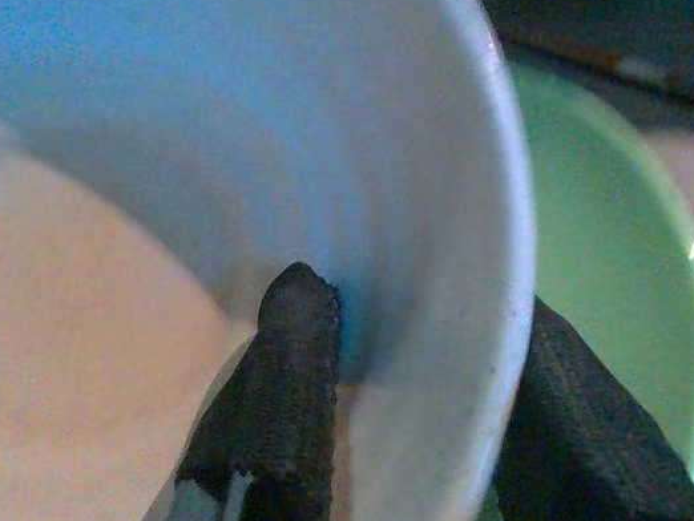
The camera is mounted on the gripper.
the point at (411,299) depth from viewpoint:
8.6 centimeters
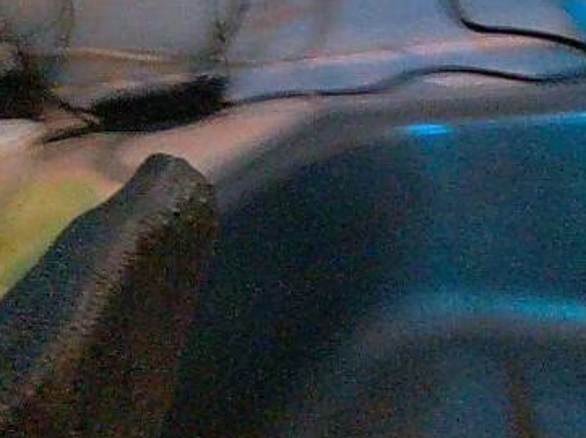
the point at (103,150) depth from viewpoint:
62.4 centimeters
